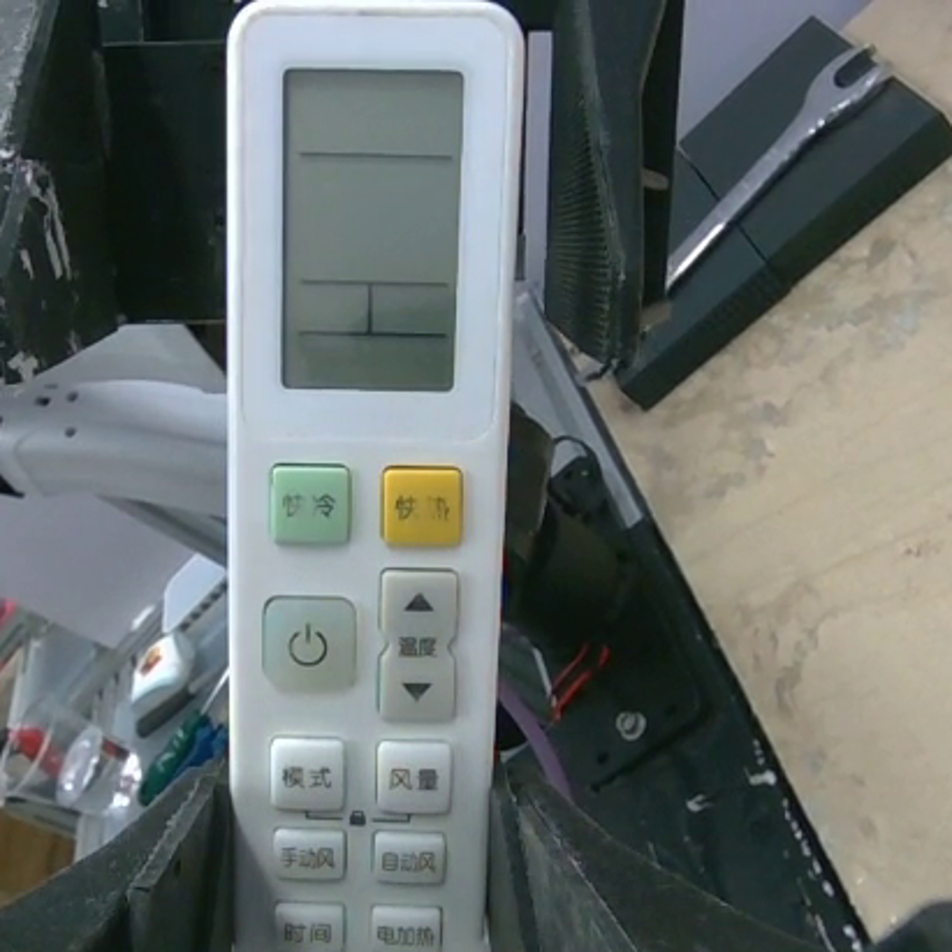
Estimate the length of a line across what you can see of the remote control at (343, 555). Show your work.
True size ≈ 3.4 cm
Opposite edges: (230, 555), (499, 555)
Apparent size = 499 − 230 = 269 px
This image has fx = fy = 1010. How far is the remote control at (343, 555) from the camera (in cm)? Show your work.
Distance = focal length × true size ÷ apparent size = 1010 × 3.4 ÷ 269 = 12.8 cm
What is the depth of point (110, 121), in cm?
17.9
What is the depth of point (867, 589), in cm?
41.8
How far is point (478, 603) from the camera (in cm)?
12.9
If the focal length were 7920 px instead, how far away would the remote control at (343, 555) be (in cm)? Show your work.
Distance = focal length × true size ÷ apparent size = 7920 × 3.4 ÷ 269 = 100.1 cm
